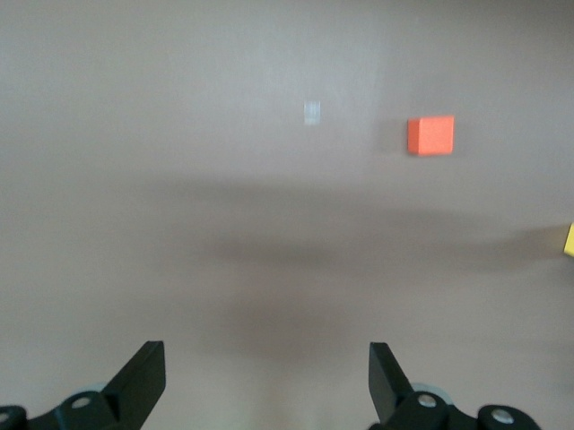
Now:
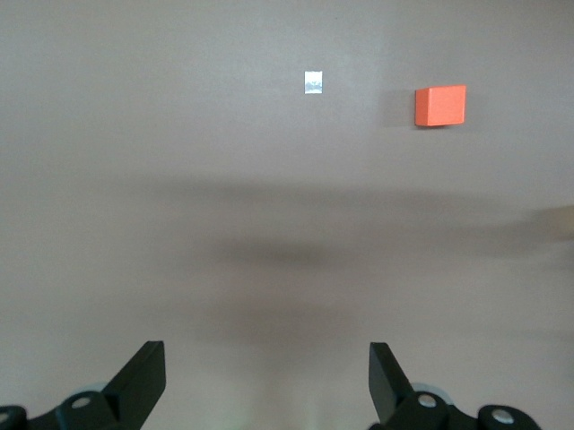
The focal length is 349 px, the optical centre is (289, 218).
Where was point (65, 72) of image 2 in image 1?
[80, 101]
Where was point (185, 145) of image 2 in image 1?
[191, 169]
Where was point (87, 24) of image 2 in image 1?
[101, 58]
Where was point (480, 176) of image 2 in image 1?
[469, 199]
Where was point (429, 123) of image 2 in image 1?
[420, 151]
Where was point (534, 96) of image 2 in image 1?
[518, 125]
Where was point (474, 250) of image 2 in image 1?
[464, 268]
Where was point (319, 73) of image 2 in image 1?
[318, 104]
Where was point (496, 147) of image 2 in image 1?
[483, 172]
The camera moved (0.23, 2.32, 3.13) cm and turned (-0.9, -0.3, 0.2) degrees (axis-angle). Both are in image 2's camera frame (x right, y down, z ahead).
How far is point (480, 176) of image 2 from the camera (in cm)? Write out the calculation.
Match in image 1: (469, 199)
Lens distortion: small
Without the rotation = (469, 199) rotated by (0.9, 0.3, -0.2) degrees = (471, 193)
Parallax in y = 193 - 176 = 17 px
Pixels from centre = 193 - 218 = -25 px
Depth = (focal length × move down - pixels from centre × move ahead) / parallax = (349 × 2.32 - (-25) × 3.13) / 17 = (809.68 - (-78.25)) / 17 = 887.93 / 17 = 52.2 cm
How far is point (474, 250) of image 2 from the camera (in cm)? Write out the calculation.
Match in image 1: (464, 268)
Lens distortion: small
Without the rotation = (464, 268) rotated by (0.9, 0.3, -0.2) degrees = (466, 262)
Parallax in y = 262 - 250 = 12 px
Pixels from centre = 262 - 218 = 44 px
Depth = (focal length × move down - pixels from centre × move ahead) / parallax = (349 × 2.32 - 44 × 3.13) / 12 = (809.68 - 137.72) / 12 = 671.96 / 12 = 56.0 cm
